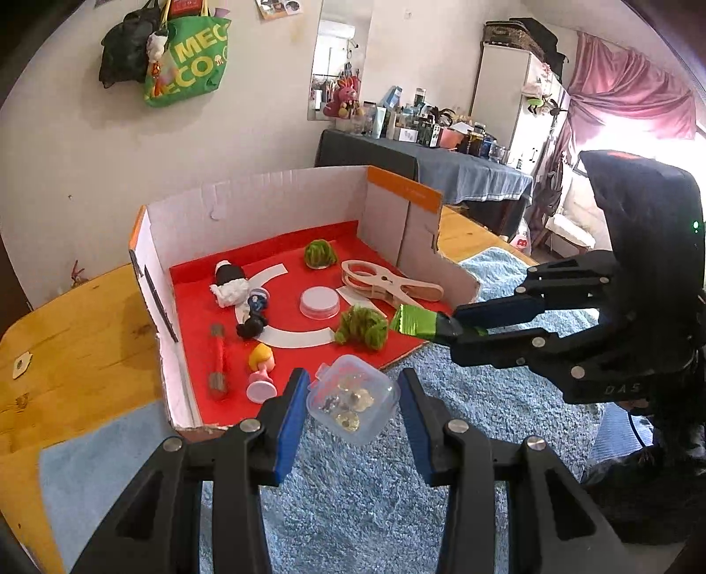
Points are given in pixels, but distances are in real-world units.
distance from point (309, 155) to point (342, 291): 1261 millimeters
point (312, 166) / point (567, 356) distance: 1486 millimeters
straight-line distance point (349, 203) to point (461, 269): 177 millimeters
